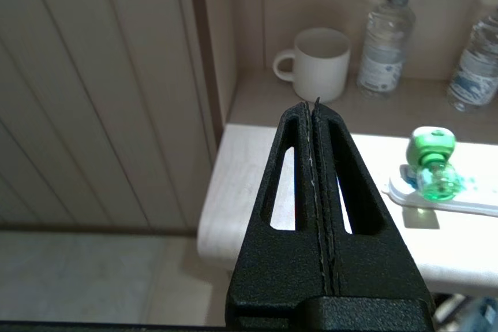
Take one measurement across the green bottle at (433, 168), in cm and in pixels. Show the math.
Actual size: about 8.7 cm
Edge pixels: (427, 126), (438, 200)
Size in pixels = sqrt((438 - 427)^2 + (200 - 126)^2) = 75 px
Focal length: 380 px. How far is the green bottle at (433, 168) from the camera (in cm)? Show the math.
Distance from the camera = focal length * actual size / size in pixels = 380 * 8.7 / 75 = 44.1 cm
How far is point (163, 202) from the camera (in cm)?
110.7
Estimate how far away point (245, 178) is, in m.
0.524
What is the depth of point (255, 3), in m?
0.592
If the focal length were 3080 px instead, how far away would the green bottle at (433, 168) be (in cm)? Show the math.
Distance from the camera = focal length * actual size / size in pixels = 3080 * 8.7 / 75 = 357.3 cm
